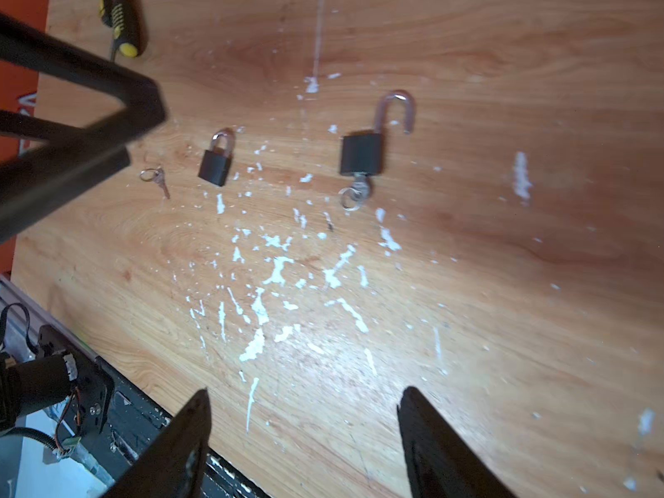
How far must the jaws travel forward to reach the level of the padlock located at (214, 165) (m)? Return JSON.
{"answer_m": 0.228}

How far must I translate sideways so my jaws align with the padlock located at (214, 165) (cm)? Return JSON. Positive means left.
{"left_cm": 9.1}

